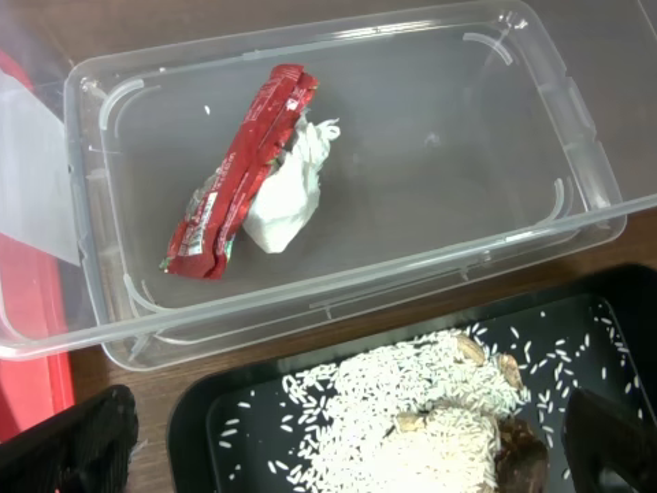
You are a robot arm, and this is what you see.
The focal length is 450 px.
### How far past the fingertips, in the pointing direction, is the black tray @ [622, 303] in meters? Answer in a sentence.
Looking down the gripper's axis, the fingertips are behind the black tray by 0.154 m.

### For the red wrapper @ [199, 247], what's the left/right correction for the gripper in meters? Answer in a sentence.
The side offset from the fingertips to the red wrapper @ [199, 247] works out to 0.071 m to the left.

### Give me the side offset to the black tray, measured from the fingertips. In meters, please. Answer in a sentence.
To be in line with the black tray, the fingertips should slide 0.161 m to the right.

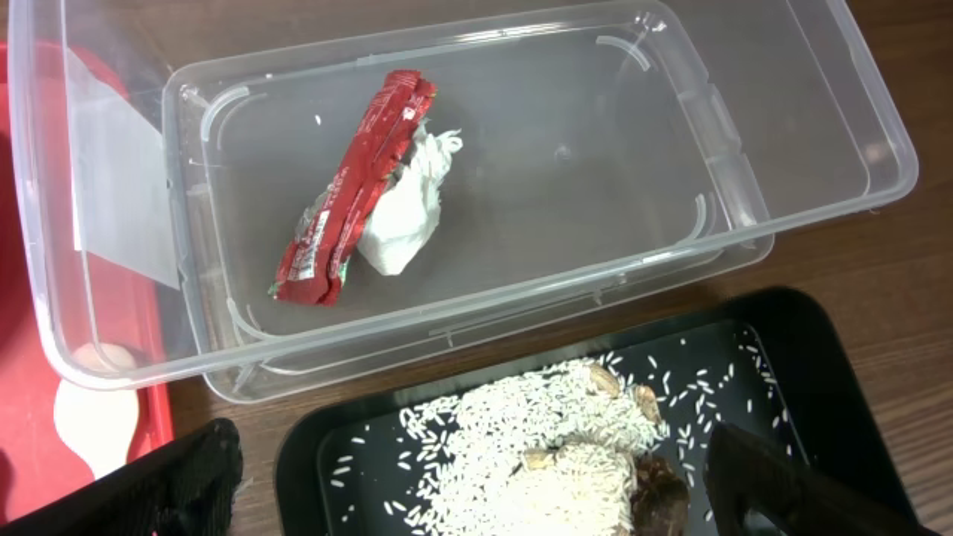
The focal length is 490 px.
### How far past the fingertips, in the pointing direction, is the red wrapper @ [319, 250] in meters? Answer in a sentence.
Looking down the gripper's axis, the fingertips are behind the red wrapper @ [319, 250] by 0.120 m.

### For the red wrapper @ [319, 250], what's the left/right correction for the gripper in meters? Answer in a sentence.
The side offset from the fingertips to the red wrapper @ [319, 250] works out to 0.066 m to the left.

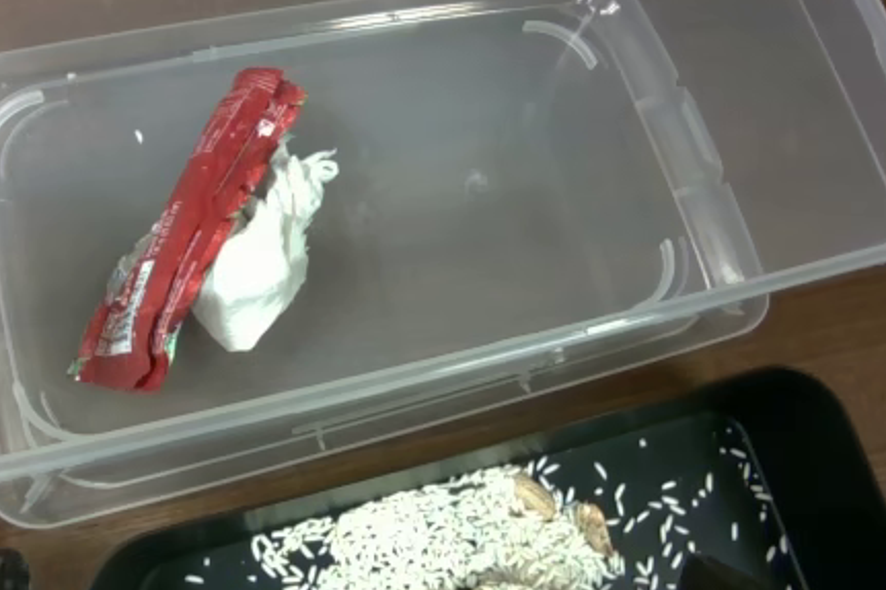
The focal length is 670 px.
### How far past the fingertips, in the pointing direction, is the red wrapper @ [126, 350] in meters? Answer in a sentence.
Looking down the gripper's axis, the fingertips are behind the red wrapper by 0.115 m.

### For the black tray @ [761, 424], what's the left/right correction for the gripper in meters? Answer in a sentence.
The side offset from the fingertips to the black tray works out to 0.161 m to the right.

